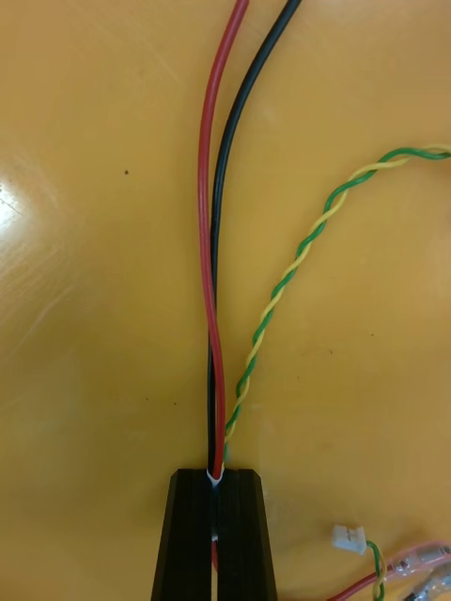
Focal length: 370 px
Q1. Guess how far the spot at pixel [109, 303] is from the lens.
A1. 3.2 inches

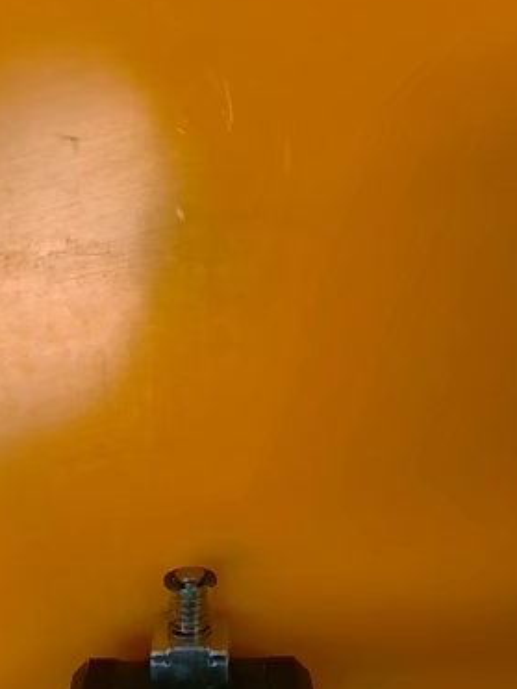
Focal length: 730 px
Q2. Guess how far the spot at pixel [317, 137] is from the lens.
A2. 3.8 inches

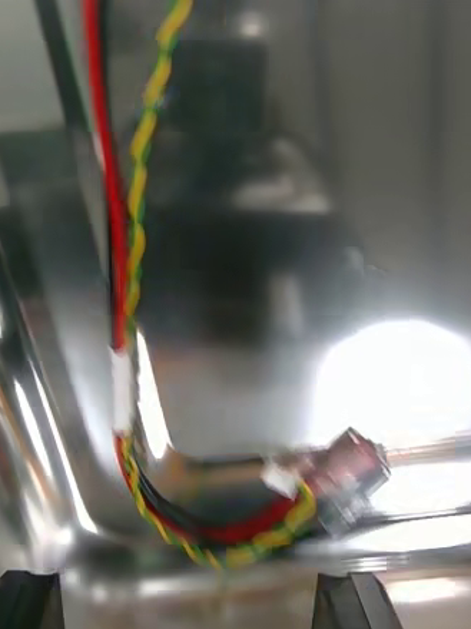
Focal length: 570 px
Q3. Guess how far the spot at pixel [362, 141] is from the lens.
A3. 4.5 inches

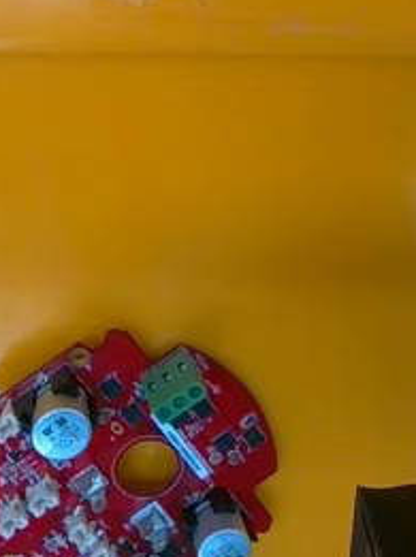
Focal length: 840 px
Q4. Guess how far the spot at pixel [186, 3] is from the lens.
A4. 5.5 inches

